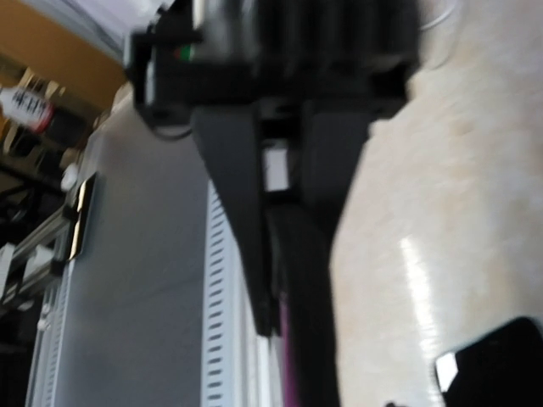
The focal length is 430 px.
the point at (120, 162) camera range = 28.2 inches
the point at (484, 303) depth from viewpoint = 9.6 inches
range to the point at (282, 83) = 5.0 inches
the point at (16, 91) camera range = 31.3 inches
